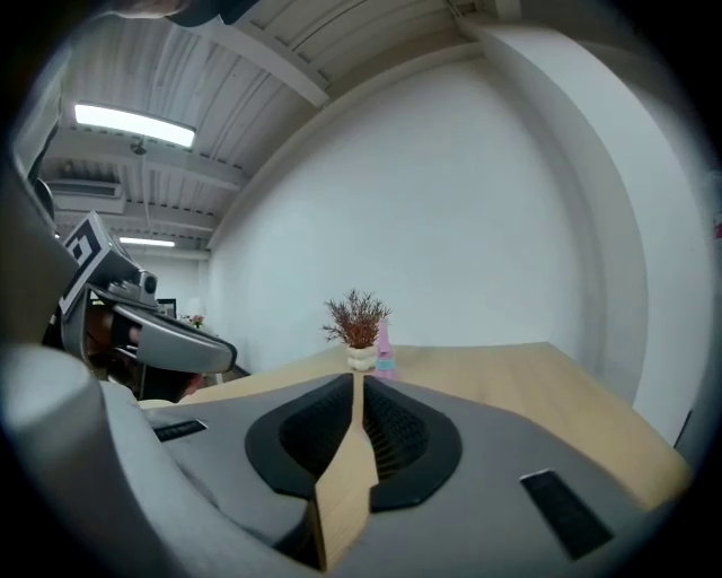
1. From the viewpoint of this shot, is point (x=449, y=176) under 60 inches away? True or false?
true
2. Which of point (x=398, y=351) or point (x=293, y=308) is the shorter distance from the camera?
point (x=398, y=351)
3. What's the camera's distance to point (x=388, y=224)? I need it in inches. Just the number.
37.3
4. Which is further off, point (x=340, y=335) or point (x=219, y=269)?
point (x=219, y=269)
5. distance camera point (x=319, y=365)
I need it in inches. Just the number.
27.4
